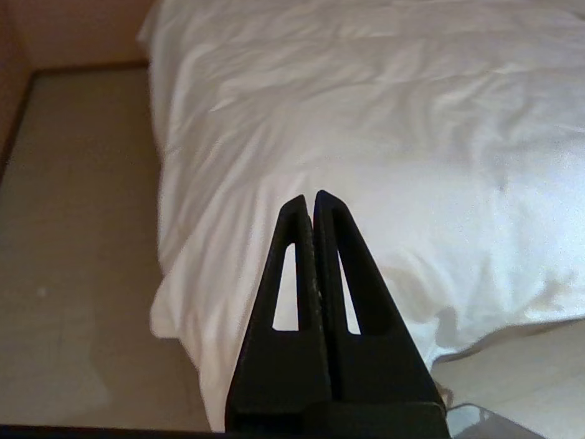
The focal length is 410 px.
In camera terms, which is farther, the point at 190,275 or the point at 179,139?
the point at 179,139

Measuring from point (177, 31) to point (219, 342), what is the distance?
88.5cm

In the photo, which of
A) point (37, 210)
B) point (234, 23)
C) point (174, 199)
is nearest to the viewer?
point (174, 199)

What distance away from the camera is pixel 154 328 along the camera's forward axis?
0.648m

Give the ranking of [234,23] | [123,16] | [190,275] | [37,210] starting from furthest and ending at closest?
[123,16] > [37,210] > [234,23] > [190,275]

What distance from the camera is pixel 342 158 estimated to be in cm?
58.5

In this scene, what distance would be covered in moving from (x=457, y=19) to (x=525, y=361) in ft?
3.191

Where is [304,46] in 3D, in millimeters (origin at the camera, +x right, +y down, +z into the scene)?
(28, -397, 937)

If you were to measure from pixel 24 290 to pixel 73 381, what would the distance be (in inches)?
13.67

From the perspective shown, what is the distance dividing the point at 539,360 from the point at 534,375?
5.2 cm

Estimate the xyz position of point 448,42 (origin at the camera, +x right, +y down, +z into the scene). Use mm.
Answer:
(399, -451, 1052)

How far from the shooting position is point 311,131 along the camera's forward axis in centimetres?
62.2

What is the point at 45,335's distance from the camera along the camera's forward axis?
0.988 m

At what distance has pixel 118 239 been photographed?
1.253 metres

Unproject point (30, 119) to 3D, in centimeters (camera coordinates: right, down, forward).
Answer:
(-115.4, -44.0, 173.1)

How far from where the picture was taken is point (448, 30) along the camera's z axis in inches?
44.93

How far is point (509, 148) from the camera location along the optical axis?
663 millimetres

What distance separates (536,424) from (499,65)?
0.814 meters

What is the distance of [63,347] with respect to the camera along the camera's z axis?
969 millimetres

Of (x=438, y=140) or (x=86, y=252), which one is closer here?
(x=438, y=140)

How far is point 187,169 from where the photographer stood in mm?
714

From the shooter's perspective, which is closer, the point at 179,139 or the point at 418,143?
the point at 418,143

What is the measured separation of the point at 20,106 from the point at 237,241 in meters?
1.787
